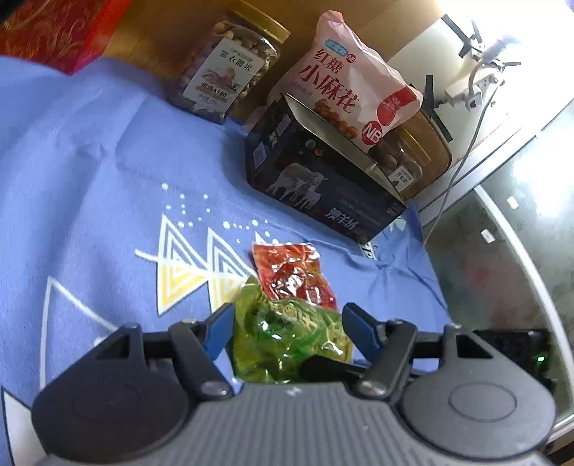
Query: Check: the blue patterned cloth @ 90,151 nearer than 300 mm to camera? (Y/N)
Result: Y
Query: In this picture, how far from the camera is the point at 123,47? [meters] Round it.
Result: The range from the camera to the point at 123,47 is 0.22 m.
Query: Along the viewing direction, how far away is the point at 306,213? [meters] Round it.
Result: The point at 306,213 is at a depth of 0.30 m.
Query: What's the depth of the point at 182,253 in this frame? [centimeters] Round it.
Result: The point at 182,253 sits 15 cm from the camera.
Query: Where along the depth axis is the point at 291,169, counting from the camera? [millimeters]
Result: The camera sees the point at 291,169 at a depth of 254 mm.
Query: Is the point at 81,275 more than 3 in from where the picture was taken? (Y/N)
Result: Y
